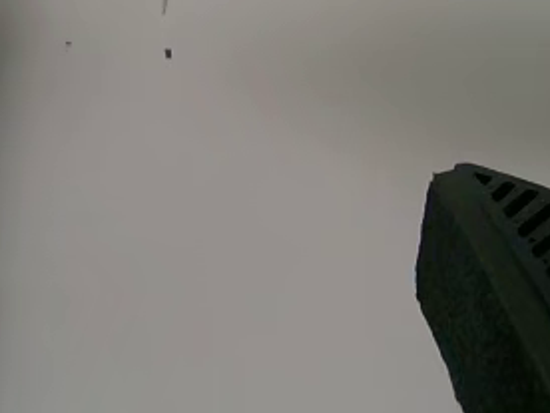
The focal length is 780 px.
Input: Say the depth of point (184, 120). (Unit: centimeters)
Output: about 43.1 cm
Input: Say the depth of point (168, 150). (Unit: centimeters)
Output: about 42.5 cm
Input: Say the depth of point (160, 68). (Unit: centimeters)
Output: about 43.7 cm
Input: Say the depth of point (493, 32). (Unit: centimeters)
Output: about 47.8 cm
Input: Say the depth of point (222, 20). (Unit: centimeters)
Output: about 45.2 cm
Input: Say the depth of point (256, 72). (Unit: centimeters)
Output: about 44.5 cm
